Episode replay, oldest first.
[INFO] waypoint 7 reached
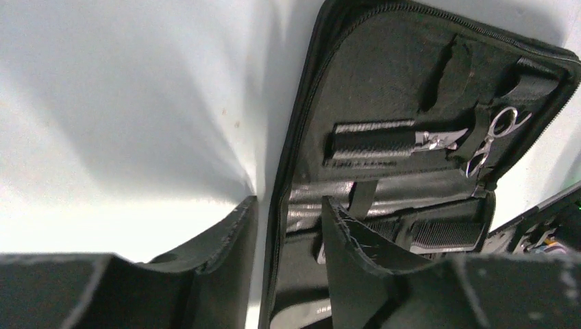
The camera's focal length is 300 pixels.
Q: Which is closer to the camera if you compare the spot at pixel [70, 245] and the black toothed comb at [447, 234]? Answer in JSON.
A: {"estimate": "spot at pixel [70, 245]"}
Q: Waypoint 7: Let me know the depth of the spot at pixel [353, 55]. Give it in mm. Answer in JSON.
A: {"estimate_mm": 122}
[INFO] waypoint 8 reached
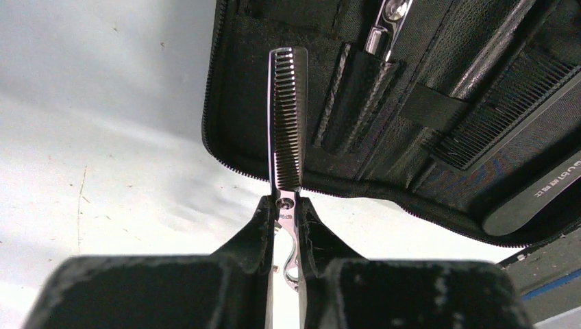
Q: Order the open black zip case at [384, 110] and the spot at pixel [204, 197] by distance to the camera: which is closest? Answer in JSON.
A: {"estimate": "open black zip case at [384, 110]"}
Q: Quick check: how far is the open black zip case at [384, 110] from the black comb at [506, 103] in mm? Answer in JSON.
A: {"estimate_mm": 54}
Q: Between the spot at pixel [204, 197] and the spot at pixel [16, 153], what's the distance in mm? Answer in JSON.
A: {"estimate_mm": 106}
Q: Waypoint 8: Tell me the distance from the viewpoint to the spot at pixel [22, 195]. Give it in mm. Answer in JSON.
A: {"estimate_mm": 187}
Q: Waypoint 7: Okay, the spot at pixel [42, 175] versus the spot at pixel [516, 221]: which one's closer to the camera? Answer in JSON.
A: {"estimate": "spot at pixel [42, 175]"}
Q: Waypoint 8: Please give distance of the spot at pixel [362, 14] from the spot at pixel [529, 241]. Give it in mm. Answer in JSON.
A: {"estimate_mm": 162}
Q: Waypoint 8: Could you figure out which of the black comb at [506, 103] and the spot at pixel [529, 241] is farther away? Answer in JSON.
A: {"estimate": "spot at pixel [529, 241]"}
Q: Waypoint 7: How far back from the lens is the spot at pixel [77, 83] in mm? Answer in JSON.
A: {"estimate_mm": 93}
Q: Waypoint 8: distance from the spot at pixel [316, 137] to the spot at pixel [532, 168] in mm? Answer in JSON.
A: {"estimate_mm": 113}
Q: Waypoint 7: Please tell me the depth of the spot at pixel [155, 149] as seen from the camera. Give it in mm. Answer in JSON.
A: {"estimate_mm": 115}
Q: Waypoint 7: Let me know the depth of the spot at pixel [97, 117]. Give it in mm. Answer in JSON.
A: {"estimate_mm": 101}
